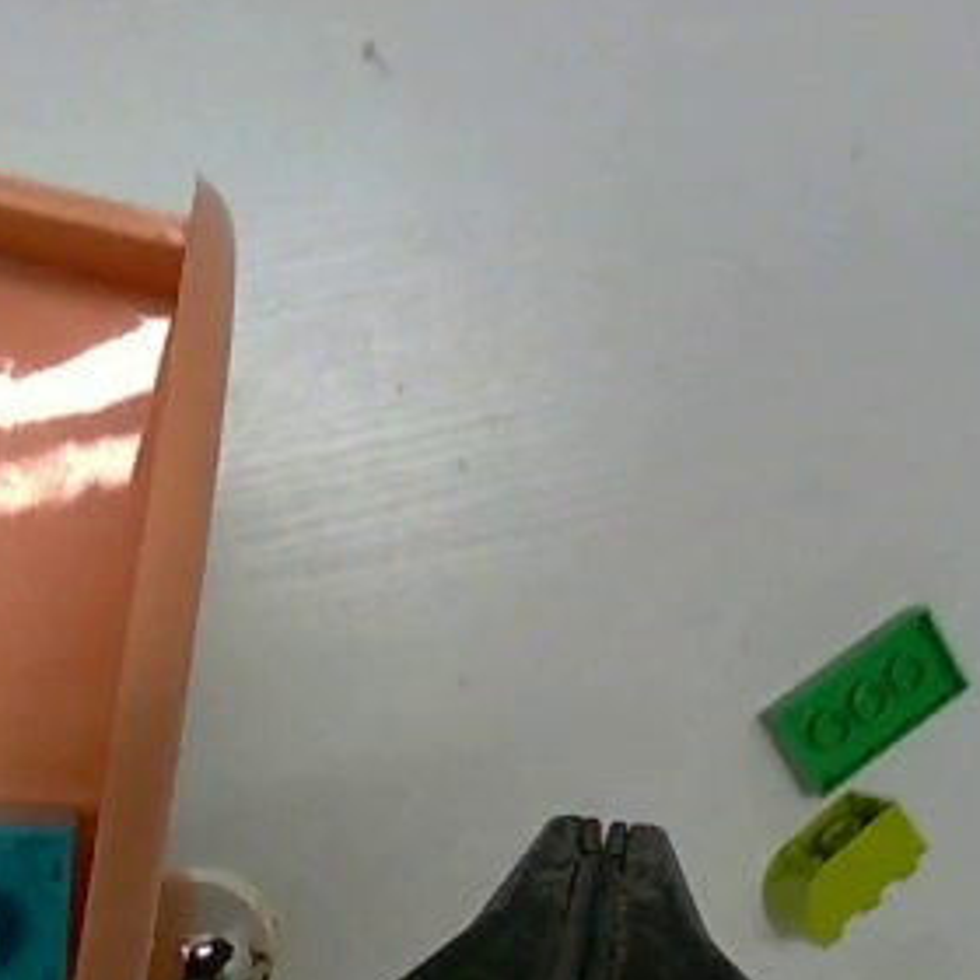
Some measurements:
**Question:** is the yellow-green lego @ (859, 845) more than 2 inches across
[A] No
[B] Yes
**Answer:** [A]

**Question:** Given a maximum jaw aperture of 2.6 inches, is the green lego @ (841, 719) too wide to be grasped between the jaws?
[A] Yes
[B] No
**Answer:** [B]

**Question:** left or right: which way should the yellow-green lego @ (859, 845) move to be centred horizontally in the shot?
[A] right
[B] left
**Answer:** [B]

